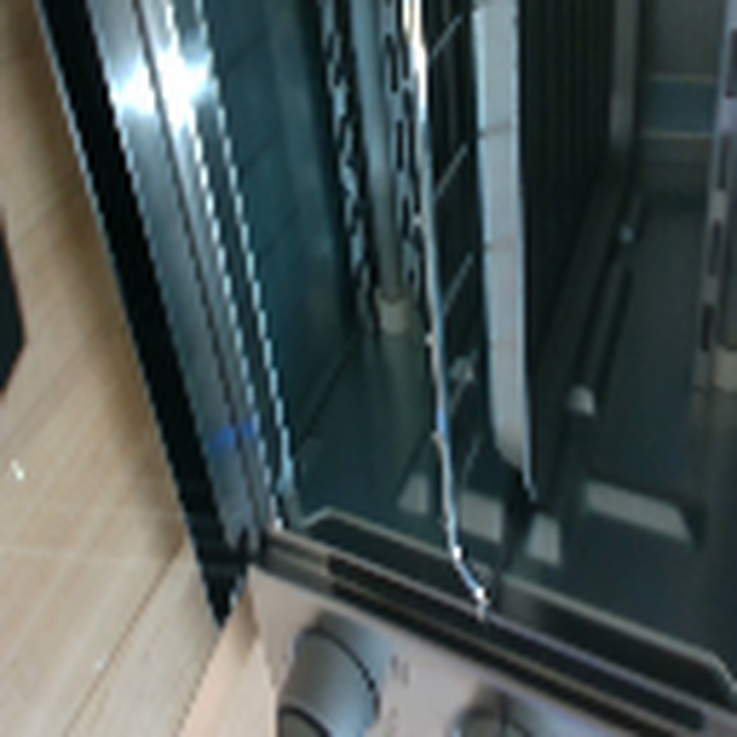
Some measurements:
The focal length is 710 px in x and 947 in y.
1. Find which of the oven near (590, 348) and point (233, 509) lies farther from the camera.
the oven near (590, 348)
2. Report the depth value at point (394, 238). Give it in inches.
12 in
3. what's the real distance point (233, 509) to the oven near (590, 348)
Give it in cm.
15 cm
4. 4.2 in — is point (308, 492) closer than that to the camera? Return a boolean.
false
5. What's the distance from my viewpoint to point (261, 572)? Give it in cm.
26 cm
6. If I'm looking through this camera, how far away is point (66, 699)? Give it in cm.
21 cm
